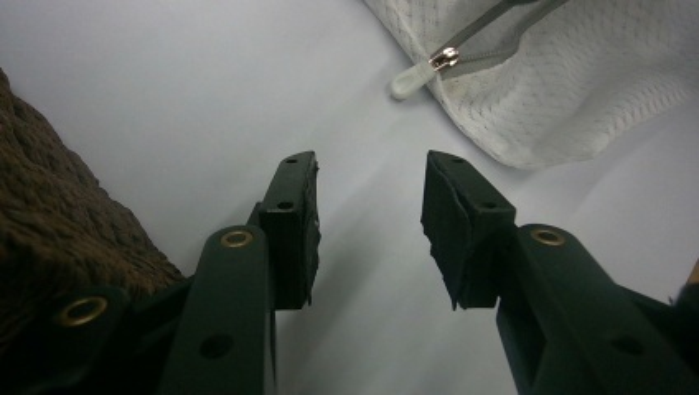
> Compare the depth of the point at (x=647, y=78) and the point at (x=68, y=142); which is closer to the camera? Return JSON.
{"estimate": "point at (x=68, y=142)"}
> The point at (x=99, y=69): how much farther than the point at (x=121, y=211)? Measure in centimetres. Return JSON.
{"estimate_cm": 2.5}
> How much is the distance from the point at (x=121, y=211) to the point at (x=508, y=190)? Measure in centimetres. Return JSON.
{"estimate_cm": 14.4}
